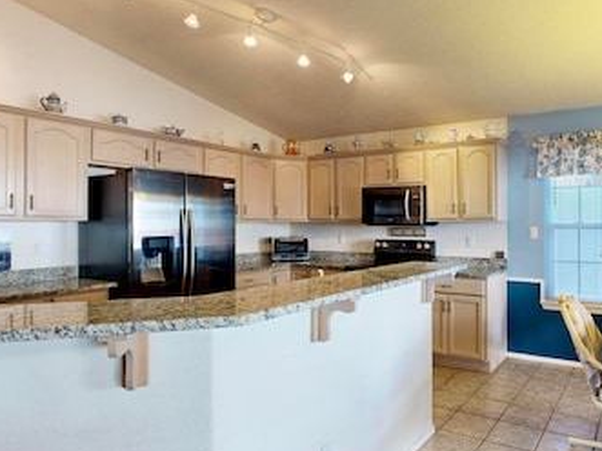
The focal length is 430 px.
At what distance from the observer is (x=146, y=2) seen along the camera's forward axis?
3.41 m

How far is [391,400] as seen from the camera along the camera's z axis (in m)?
2.25

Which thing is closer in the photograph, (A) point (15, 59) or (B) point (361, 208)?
(A) point (15, 59)

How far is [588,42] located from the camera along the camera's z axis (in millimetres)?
2513

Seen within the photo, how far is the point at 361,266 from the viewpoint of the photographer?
476 centimetres

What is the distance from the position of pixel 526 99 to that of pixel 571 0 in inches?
51.8

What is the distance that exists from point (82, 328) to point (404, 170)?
11.6ft

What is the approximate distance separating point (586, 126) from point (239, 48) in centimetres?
304

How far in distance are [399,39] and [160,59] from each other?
2.20 metres

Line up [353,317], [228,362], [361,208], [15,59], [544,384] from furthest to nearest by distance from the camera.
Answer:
[361,208], [15,59], [544,384], [353,317], [228,362]

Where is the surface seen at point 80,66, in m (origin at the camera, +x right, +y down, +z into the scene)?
(-1.68, -1.30, 4.12)

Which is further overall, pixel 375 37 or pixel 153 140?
pixel 153 140

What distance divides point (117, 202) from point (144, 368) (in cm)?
265

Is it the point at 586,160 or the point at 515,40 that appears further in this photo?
the point at 586,160

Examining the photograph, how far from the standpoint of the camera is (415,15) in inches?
105

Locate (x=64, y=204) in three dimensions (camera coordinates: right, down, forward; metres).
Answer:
(-1.62, -0.16, 3.74)

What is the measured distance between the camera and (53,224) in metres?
4.01

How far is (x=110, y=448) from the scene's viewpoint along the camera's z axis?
1433mm

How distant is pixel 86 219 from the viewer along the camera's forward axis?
389 cm

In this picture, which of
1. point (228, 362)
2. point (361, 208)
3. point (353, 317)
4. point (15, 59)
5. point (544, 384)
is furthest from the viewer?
point (361, 208)

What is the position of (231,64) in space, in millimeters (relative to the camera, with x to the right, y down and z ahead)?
(-515, -1383, 3991)

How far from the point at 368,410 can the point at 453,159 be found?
2.65 meters

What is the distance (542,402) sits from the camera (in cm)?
289
